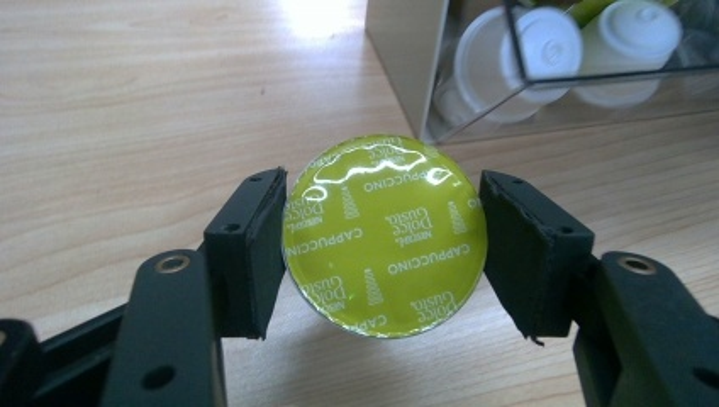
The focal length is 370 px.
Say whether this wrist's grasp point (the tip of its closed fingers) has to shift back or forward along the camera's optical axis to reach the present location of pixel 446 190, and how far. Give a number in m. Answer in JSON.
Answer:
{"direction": "back", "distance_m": 0.019}

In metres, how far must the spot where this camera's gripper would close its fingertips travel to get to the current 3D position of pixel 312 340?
0.076

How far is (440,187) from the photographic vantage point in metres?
0.088

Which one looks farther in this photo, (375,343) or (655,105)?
(655,105)

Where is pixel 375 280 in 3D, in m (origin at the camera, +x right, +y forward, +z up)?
(0.004, 0.087, -0.018)

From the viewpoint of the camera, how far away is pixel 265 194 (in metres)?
0.088

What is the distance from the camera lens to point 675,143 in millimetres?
242

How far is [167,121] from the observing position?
20.7 cm

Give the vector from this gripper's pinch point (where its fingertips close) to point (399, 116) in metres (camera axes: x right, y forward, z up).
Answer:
(0.020, 0.120, 0.049)

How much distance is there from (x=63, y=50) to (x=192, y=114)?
0.106 metres

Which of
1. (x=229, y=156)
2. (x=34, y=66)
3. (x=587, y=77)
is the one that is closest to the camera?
(x=587, y=77)

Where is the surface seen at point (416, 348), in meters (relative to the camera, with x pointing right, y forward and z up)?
(0.023, 0.151, -0.059)

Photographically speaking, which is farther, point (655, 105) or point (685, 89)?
point (655, 105)

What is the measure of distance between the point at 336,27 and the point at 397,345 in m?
0.229

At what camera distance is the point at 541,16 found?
0.152m

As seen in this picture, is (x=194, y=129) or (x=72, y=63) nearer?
(x=194, y=129)

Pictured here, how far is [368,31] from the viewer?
27.1cm

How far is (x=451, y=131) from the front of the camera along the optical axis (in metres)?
0.199

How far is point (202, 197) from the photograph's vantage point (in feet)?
0.594

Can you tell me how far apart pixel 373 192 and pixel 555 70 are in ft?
0.375

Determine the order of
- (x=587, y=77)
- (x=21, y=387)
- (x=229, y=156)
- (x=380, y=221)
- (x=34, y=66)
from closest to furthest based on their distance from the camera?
(x=21, y=387) → (x=380, y=221) → (x=587, y=77) → (x=229, y=156) → (x=34, y=66)

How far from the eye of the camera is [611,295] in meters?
0.062

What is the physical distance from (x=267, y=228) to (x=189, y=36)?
230 mm

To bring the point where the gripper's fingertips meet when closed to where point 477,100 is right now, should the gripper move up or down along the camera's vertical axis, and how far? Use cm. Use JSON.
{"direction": "up", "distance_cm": 4.3}

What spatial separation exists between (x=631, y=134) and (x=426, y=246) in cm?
23.2

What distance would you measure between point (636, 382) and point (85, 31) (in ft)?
1.072

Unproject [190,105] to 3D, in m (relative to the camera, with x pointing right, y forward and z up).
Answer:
(-0.099, 0.215, 0.058)
